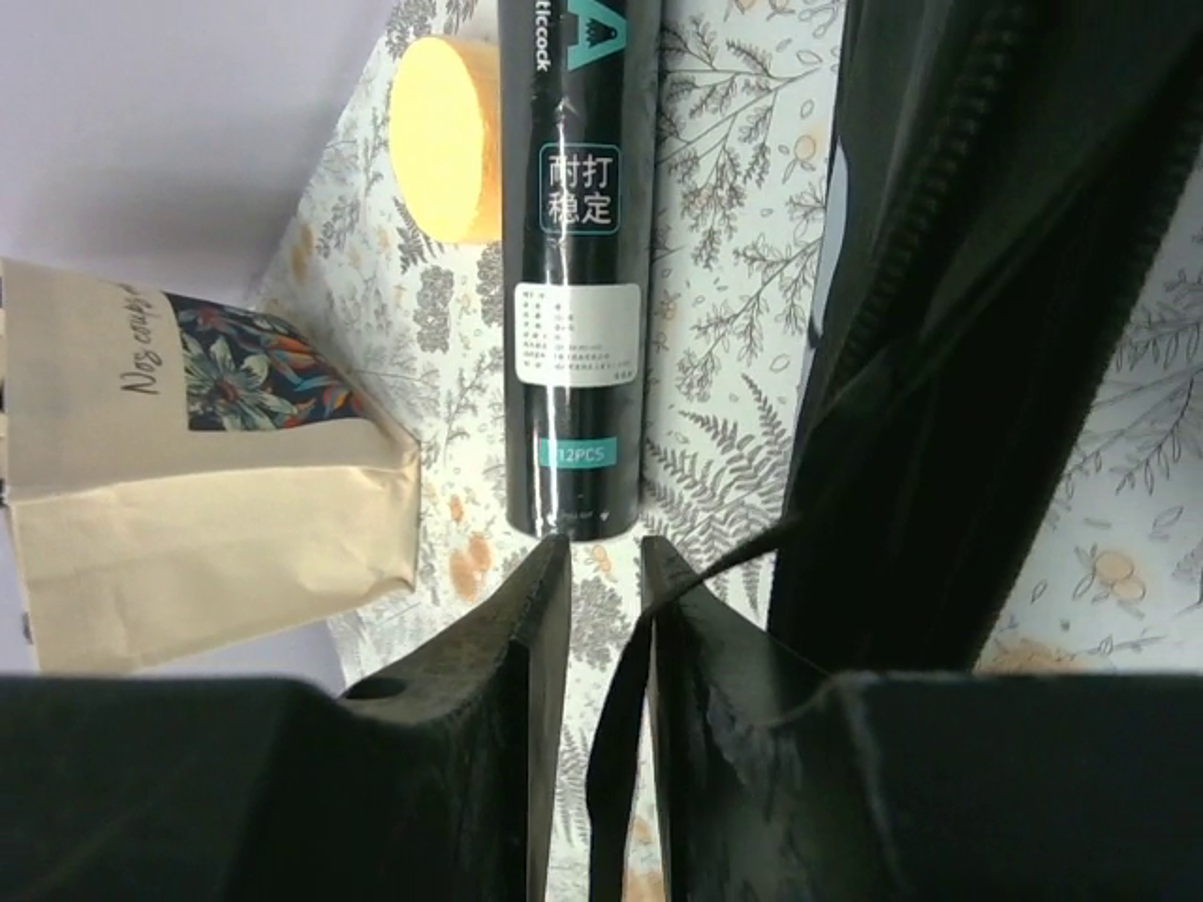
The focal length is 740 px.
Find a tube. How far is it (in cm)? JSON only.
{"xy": [578, 57], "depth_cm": 28.0}
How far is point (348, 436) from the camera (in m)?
0.567
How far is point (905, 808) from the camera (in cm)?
3.1
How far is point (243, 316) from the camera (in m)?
0.614
